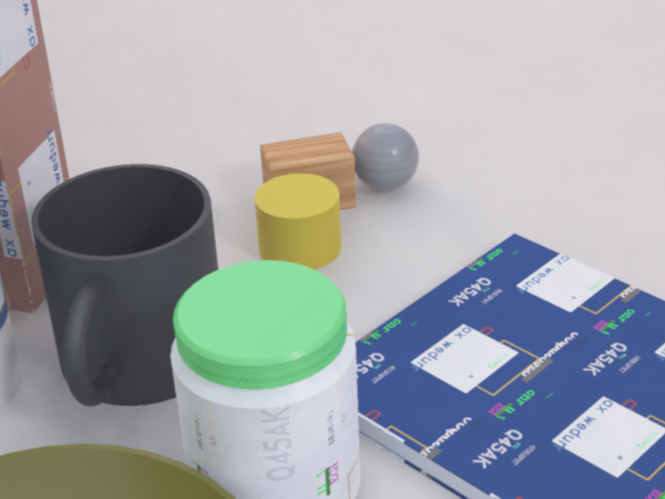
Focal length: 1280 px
For this image, determine the depth of the point at x=429, y=453. In cm, please. A rough figure will do. Write numbers in words. -> Fifty-five centimetres.
Estimate how far from the lens the cylinder located at x=299, y=220 is. In cm, please. A rough figure will do. Write numbers in words. -> Sixty-seven centimetres.
Of the ball located at x=385, y=156 and the jar located at x=268, y=382, which sits deeper in the scene? -> The ball.
Depth estimate for the mug located at x=122, y=284, please. In cm, please. A rough figure will do. Write numbers in words. -> Fifty-seven centimetres.
Which sits in front relative to the camera, the point at x=299, y=228 or the point at x=49, y=49? -> The point at x=299, y=228.
Depth-wise, how much farther is the point at x=333, y=203 than the point at x=535, y=456, in cm? A rough figure will do. Write numbers in words. -> Thirteen centimetres.
The point at x=315, y=185 is how far from the camera, in cm? A rough figure will do. Write numbers in words. -> Seventy centimetres.
Does the point at x=653, y=343 sit beyond the 100 centimetres mark from the camera? (yes/no) -> No.
